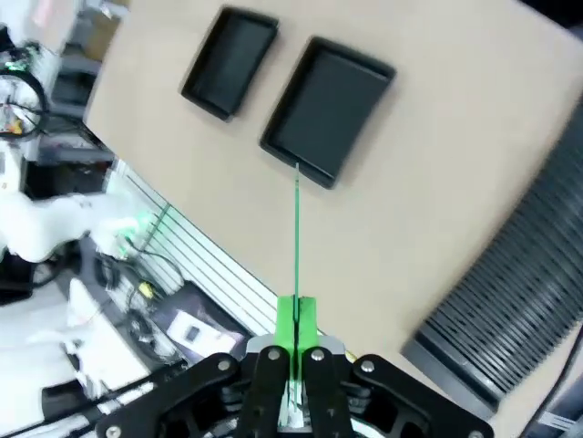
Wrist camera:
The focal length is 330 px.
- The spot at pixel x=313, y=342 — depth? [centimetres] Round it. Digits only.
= 12
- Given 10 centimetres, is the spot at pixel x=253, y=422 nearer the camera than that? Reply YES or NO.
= YES
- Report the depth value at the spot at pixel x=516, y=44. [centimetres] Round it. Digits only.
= 32
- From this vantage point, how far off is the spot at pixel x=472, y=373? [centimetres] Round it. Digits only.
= 37
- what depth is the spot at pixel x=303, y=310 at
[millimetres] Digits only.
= 135
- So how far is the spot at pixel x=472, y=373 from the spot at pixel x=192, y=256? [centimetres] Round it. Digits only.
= 66
